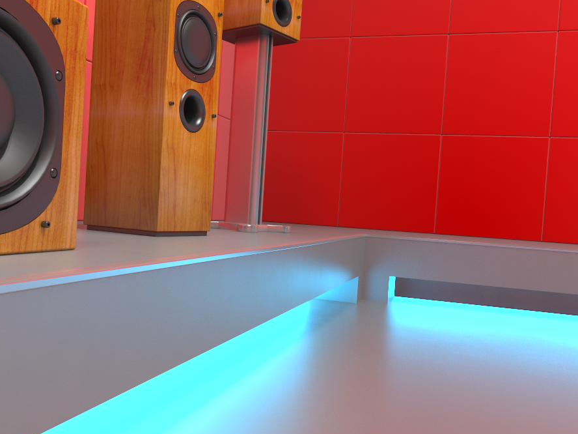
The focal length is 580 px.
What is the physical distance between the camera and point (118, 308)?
0.67m

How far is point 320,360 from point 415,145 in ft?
6.18

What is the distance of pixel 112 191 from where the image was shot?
1.34 m

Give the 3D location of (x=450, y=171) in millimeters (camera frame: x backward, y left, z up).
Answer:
(-2891, -808, 226)

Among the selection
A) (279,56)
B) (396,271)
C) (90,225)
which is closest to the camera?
(90,225)

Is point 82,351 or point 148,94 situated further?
point 148,94

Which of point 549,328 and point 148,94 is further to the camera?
point 549,328

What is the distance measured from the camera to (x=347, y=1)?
120 inches

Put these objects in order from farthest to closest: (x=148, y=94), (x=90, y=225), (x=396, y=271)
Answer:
1. (x=396, y=271)
2. (x=90, y=225)
3. (x=148, y=94)

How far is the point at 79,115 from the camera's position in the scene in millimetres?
849

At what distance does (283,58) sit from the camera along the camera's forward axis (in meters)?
3.16

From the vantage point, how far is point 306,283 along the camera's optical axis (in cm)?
144

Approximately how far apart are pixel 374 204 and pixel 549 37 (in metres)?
1.15

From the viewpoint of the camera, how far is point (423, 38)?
9.63 ft

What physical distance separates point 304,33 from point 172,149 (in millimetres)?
2028

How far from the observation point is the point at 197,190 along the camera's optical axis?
140cm

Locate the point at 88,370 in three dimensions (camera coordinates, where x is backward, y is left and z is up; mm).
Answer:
(-619, 216, -165)

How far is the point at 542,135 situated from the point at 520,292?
3.02 ft

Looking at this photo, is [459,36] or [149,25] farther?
[459,36]

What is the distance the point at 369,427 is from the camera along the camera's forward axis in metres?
0.89

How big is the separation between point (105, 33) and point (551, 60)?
7.23 ft

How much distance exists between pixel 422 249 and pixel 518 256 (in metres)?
0.33

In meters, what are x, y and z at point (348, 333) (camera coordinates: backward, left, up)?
(-1.59, -0.16, -0.32)
